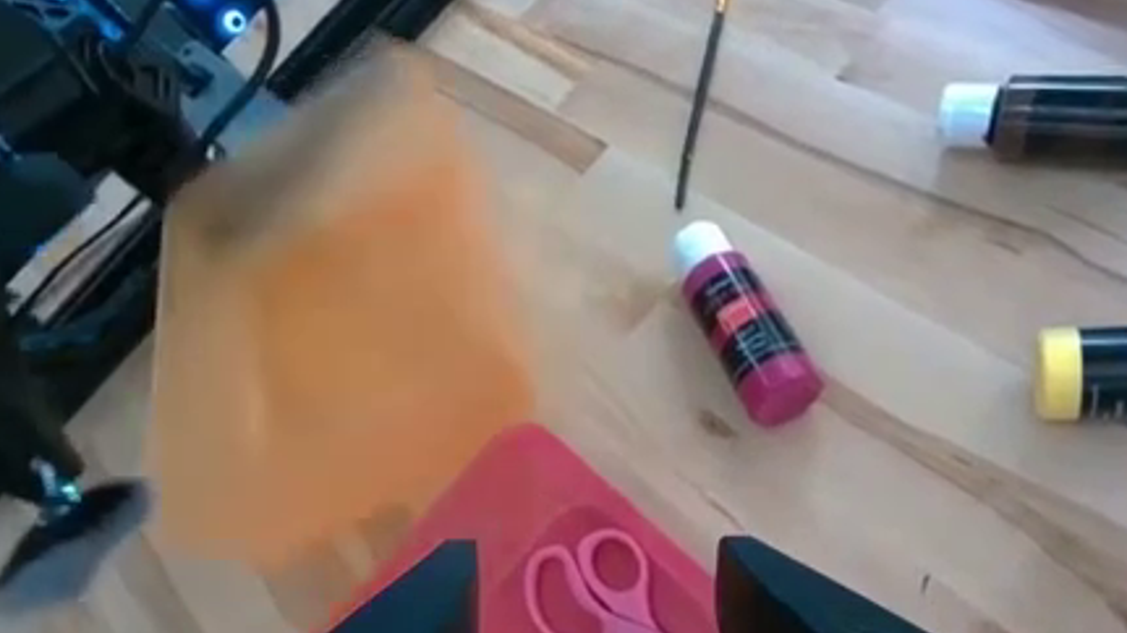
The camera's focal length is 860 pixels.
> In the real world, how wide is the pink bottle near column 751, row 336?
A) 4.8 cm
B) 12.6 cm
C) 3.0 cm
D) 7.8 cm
C) 3.0 cm
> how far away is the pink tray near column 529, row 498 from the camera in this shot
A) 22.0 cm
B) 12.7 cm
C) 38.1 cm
C) 38.1 cm
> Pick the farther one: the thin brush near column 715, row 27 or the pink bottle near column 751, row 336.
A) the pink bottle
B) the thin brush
B) the thin brush
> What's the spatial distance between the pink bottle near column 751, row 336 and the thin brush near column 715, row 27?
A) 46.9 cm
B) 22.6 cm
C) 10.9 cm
B) 22.6 cm
